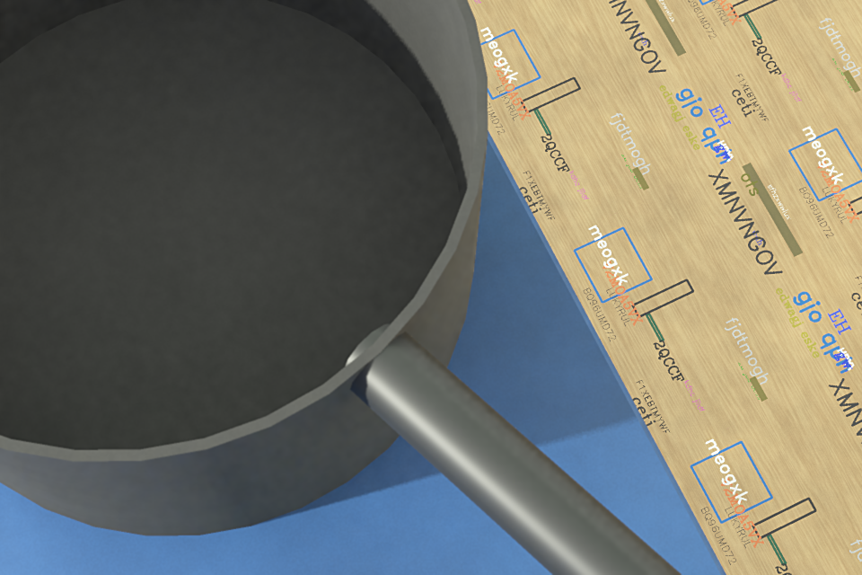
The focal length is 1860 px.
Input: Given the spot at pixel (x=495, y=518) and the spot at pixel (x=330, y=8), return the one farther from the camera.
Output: spot at pixel (x=330, y=8)
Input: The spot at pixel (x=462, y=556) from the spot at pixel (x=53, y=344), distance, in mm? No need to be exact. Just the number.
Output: 150
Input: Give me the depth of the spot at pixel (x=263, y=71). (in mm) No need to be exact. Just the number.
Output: 637
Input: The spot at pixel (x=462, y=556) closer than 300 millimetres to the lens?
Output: nope
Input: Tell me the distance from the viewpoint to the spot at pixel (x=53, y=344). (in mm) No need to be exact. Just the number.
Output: 606
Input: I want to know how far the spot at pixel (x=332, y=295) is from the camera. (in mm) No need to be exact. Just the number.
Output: 610
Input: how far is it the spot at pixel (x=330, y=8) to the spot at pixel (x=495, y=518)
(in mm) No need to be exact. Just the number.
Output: 225
